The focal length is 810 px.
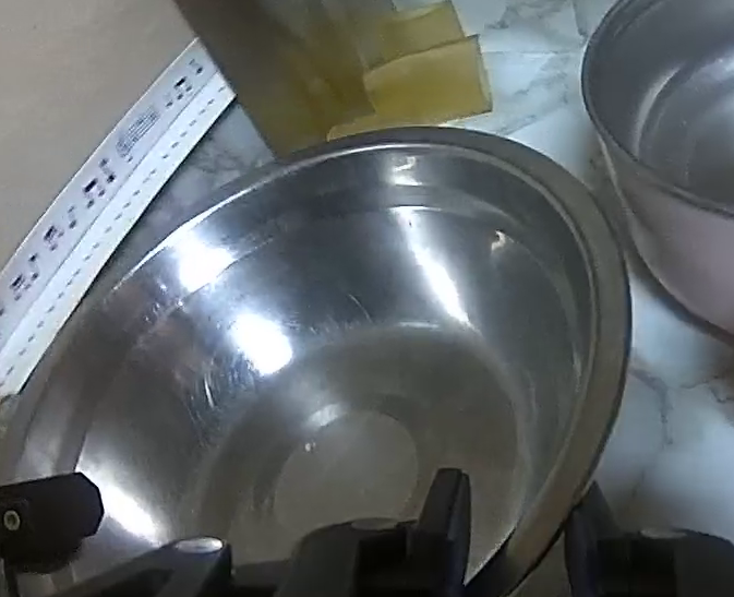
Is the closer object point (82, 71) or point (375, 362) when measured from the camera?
point (375, 362)

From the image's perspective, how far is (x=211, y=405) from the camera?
0.227 m

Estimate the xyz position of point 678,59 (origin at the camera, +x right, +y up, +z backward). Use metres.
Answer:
(0.092, 0.073, -0.225)

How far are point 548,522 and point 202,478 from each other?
0.121 metres

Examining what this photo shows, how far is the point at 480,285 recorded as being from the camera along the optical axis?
0.204 metres

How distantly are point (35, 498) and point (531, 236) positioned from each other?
129 millimetres

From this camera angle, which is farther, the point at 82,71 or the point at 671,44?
the point at 82,71

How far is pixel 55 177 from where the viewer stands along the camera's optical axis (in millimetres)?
274

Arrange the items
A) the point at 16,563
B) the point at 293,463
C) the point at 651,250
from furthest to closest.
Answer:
the point at 293,463 → the point at 651,250 → the point at 16,563

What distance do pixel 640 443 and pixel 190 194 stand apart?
0.189 meters

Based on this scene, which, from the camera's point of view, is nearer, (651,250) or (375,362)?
(651,250)

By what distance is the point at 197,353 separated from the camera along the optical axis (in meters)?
0.230

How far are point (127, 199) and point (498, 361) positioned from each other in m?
0.161

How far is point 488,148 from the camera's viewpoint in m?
0.194

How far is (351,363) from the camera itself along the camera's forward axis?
22.3cm

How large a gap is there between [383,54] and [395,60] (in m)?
0.015

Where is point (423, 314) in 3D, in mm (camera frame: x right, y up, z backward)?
(15, -4, -216)

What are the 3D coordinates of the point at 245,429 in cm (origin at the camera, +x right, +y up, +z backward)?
(-3.4, -3.6, -22.5)

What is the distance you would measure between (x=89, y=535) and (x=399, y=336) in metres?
0.097

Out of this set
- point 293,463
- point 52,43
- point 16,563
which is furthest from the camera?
point 52,43

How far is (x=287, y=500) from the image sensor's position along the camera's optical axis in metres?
0.210

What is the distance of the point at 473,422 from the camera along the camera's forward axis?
0.195m

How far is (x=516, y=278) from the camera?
194 mm
